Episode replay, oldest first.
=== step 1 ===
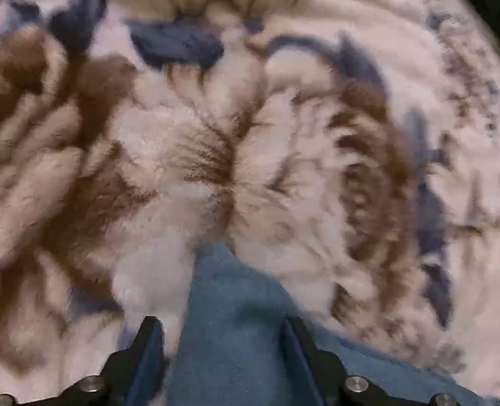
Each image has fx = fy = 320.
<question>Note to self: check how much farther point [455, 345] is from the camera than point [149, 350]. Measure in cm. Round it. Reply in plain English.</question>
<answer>Depth difference is 11 cm.</answer>
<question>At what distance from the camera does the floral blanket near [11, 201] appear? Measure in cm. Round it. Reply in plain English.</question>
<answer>Looks like 10 cm.</answer>
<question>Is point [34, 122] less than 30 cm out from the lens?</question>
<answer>yes</answer>
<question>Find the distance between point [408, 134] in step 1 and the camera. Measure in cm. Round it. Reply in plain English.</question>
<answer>It's about 20 cm away.</answer>
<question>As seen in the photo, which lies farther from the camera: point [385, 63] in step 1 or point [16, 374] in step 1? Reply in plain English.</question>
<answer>It would be point [385, 63] in step 1.</answer>
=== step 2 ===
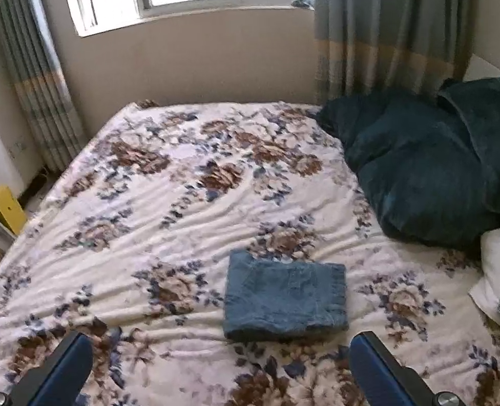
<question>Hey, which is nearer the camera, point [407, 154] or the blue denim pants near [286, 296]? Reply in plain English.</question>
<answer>The blue denim pants near [286, 296] is nearer the lens.</answer>
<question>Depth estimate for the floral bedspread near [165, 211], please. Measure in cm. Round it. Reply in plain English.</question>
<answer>Maybe 96 cm.</answer>
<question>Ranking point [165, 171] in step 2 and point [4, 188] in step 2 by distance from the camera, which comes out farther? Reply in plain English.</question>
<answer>I think point [4, 188] in step 2.</answer>
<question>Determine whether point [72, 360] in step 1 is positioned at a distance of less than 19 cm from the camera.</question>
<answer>yes</answer>
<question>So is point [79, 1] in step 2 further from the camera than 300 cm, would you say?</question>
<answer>no</answer>
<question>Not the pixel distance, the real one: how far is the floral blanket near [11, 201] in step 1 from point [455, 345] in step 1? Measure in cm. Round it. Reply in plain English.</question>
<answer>I get 30 cm.</answer>
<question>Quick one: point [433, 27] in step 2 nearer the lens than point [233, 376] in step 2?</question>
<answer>no</answer>
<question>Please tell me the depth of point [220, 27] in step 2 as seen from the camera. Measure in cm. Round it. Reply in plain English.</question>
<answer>Roughly 149 cm.</answer>
